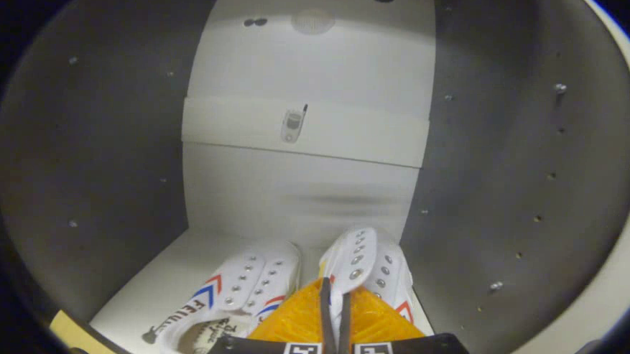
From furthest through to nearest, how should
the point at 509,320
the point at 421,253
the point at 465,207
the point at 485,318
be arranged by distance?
1. the point at 421,253
2. the point at 465,207
3. the point at 485,318
4. the point at 509,320

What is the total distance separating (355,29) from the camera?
0.27 m

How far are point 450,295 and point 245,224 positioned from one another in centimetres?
29.7

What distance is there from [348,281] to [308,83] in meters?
0.27

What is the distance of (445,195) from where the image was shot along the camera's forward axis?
0.702 feet

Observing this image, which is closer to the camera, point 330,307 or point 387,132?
point 330,307

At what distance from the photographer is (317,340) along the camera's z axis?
0.07 m

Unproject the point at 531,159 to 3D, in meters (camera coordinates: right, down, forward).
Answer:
(0.130, -0.015, 0.098)

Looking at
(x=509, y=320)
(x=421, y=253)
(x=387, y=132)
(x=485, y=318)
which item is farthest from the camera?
(x=387, y=132)

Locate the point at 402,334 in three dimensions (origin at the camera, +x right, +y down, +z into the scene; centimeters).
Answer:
(3.5, 7.7, 7.3)

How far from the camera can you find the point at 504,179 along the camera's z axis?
0.12 m

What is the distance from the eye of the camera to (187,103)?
11.90 inches

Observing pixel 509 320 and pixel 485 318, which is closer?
pixel 509 320

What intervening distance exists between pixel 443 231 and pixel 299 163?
20.5 centimetres

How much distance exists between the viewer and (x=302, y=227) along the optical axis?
13.42 inches

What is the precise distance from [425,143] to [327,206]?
171 mm

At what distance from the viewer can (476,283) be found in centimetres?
12.6

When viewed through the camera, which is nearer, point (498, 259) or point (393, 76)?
point (498, 259)

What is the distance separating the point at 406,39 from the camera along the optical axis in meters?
0.27

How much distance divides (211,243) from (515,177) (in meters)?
0.37

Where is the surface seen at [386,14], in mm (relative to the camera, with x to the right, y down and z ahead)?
(98, -285, 259)

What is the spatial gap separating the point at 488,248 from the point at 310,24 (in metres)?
0.37

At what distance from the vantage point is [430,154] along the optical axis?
26.9 centimetres
